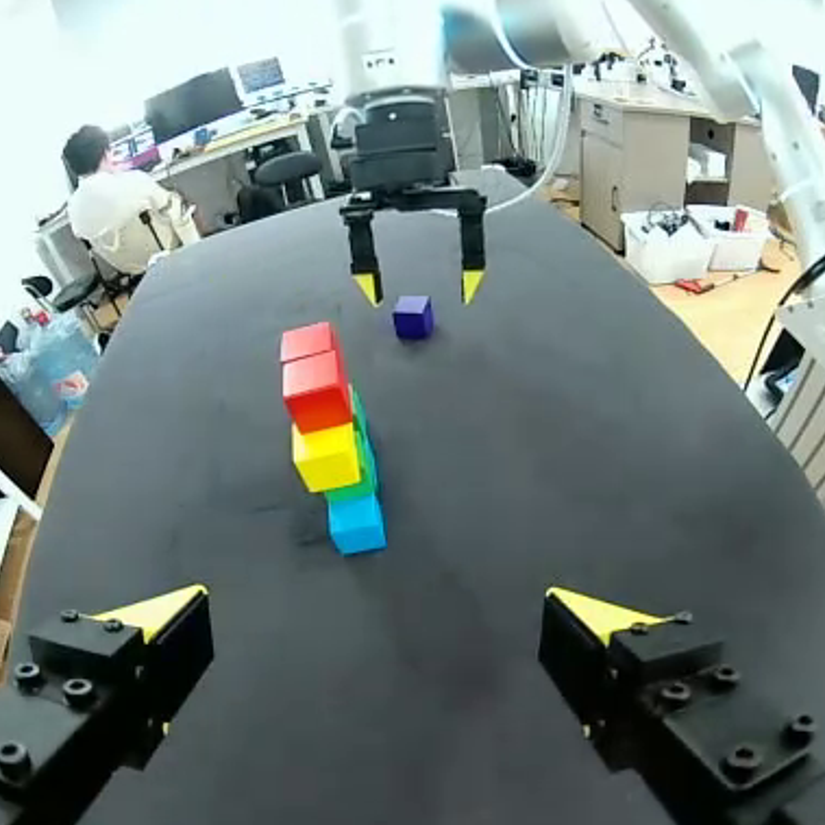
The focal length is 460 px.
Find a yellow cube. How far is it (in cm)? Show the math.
Position in the image: (325, 456)
Endpoints: (295, 460), (358, 455)
Apparent size = sqrt((358 - 295)^2 + (460 - 455)^2) = 63 px
Real size ≈ 3.4 cm
Distance = focal length * real size / apparent size = 460 * 3.4 / 63 = 24.8 cm
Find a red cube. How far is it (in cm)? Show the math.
Position in the image: (316, 386)
Endpoints: (306, 357), (326, 428)
Apparent size = sqrt((326 - 306)^2 + (428 - 357)^2) = 74 px
Real size ≈ 4.1 cm
Distance = focal length * real size / apparent size = 460 * 4.1 / 74 = 25.5 cm
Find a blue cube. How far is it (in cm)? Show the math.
Position in the image: (355, 516)
Endpoints: (329, 530), (383, 521)
Apparent size = sqrt((383 - 329)^2 + (530 - 521)^2) = 55 px
Real size ≈ 3.4 cm
Distance = focal length * real size / apparent size = 460 * 3.4 / 55 = 28.4 cm
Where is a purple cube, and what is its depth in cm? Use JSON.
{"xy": [412, 314], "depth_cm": 41.6}
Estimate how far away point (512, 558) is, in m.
0.273
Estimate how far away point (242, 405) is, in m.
0.422
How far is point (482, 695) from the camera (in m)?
0.219
